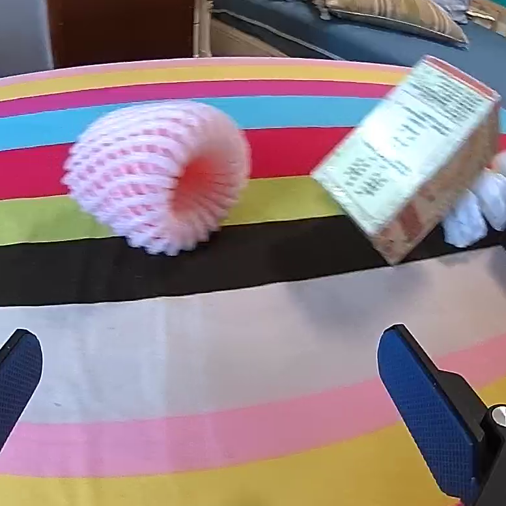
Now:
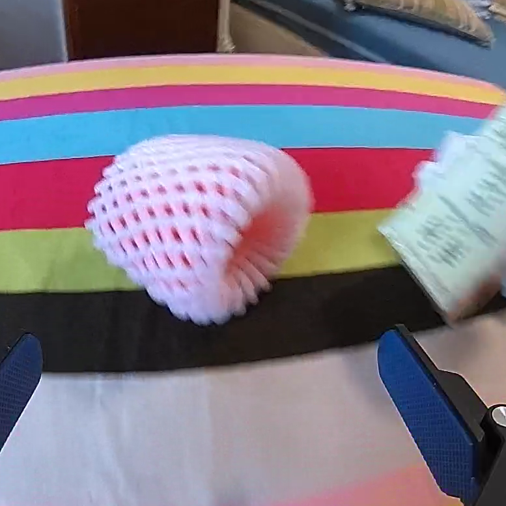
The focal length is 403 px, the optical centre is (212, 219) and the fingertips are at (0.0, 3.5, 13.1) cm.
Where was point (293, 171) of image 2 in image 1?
[229, 124]
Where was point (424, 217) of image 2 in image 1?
[349, 160]
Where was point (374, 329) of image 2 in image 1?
[317, 266]
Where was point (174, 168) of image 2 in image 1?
[128, 124]
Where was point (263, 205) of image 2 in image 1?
[201, 147]
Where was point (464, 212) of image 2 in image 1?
[383, 151]
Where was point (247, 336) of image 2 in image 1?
[199, 270]
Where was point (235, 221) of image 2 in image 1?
[175, 156]
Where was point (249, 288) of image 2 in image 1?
[200, 226]
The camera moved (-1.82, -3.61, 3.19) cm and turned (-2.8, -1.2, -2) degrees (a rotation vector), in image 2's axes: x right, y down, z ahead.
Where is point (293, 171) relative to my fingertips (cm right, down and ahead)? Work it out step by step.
Same point in image 1: (229, 124)
Lens distortion: small
Corrected for the turn = (229, 124) rotated by (2.8, 1.2, 2) degrees = (241, 104)
Disparity in y = 104 - 171 = -67 px
Pixels from centre = 104 - 219 = -115 px
Depth = (focal length · move down - pixels from centre · move ahead) / disparity = (403 · (-3.61) - (-115) · 3.19) / (-67) = (-1454.83 - (-366.85)) / (-67) = -1087.98 / (-67) = 16.2 cm
Right of the camera = (x - centre x) · depth / focal length = (293 - 212) · 16.2 / 403 = 3.3 cm
Down from the camera = (y - centre y) · depth / focal length = (171 - 219) · 16.2 / 403 = -1.9 cm
From the fingertips = (right, down, depth) - fingertips = (3.3, -1.9, 16.2) - (0.0, 3.5, 13.1) = (3.3, -5.4, 3.1) cm
Between the fingers? no
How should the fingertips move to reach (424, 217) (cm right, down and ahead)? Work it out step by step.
Same point in image 1: (349, 160)
Lens distortion: significant, but it mostly cancels in the depth
Corrected for the turn = (349, 160) rotated by (2.8, 1.2, 2) degrees = (362, 144)
Disparity in y = 144 - 217 = -73 px
Pixels from centre = 144 - 219 = -75 px
Depth = (focal length · move down - pixels from centre · move ahead) / disparity = (403 · (-3.61) - (-75) · 3.19) / (-73) = (-1454.83 - (-239.25)) / (-73) = -1215.58 / (-73) = 16.7 cm
Right of the camera ≈ 9.8 cm
Down from the camera ≈ -0.1 cm
From the fingertips = (right, down, depth) - fingertips = (9.8, -0.1, 16.7) - (0.0, 3.5, 13.1) = (9.8, -3.6, 3.6) cm
Between the fingers? no
